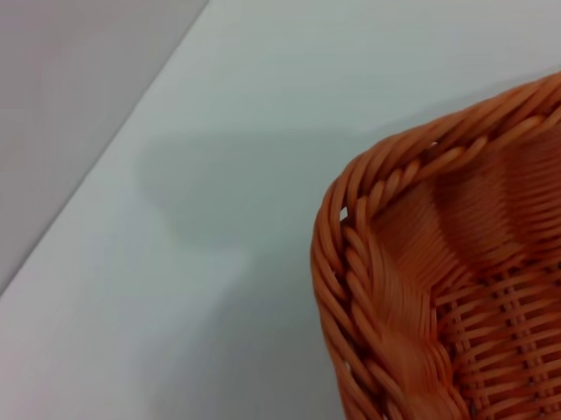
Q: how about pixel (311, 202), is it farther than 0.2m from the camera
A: yes
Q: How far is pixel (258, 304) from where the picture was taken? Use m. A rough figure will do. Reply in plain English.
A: Around 0.28m.
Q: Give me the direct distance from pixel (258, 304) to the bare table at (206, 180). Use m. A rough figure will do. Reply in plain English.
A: Around 0.07m.
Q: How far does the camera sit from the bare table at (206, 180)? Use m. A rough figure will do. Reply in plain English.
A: Depth: 0.29m.
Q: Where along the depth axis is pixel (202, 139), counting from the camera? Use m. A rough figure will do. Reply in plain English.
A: The depth is 0.30m.
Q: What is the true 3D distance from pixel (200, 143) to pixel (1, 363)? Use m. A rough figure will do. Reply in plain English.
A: Around 0.15m.
